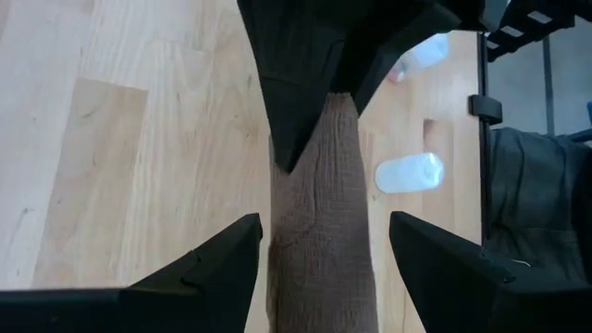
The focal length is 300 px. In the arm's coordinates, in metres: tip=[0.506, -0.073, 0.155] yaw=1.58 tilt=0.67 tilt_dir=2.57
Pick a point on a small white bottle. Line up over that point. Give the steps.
Small white bottle: pixel (412, 174)
Going straight down, the gripper lands at: (326, 221)
Offset right in the image ~ 0.141 m
Offset up in the image ~ 0.045 m
Image right, in the arm's axes = (cos(yaw), sin(yaw)) = (cos(1.58), sin(1.58)) = (-0.009, 1.000)
Image up, in the arm's axes = (-sin(yaw), cos(yaw)) = (-1.000, -0.009)
Move = offset right * image right + offset up * image up = 0.141 * (-0.009, 1.000) + 0.045 * (-1.000, -0.009) = (-0.046, 0.141) m
New position = tip + move = (0.506, -0.073) + (-0.046, 0.141) = (0.460, 0.068) m
Length of the move = sqrt((-0.046)**2 + 0.141**2) = 0.148 m
Lined up before the move (within 0.02 m)? 0.148 >= 0.02, so no
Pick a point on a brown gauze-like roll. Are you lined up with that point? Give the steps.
Brown gauze-like roll: pixel (321, 294)
Going straight down, the gripper lands at: (326, 221)
Offset right in the image ~ -0.004 m
Offset up in the image ~ -0.024 m
Image right, in the arm's axes = (cos(yaw), sin(yaw)) = (cos(1.58), sin(1.58)) = (-0.009, 1.000)
Image up, in the arm's axes = (-sin(yaw), cos(yaw)) = (-1.000, -0.009)
Move = offset right * image right + offset up * image up = -0.004 * (-0.009, 1.000) + (-0.024) * (-1.000, -0.009) = (0.024, -0.004) m
New position = tip + move = (0.506, -0.073) + (0.024, -0.004) = (0.530, -0.077) m
Length of the move = sqrt(0.024**2 + (-0.004)**2) = 0.024 m
Lined up (within 0.02 m)? 0.024 >= 0.02, so no
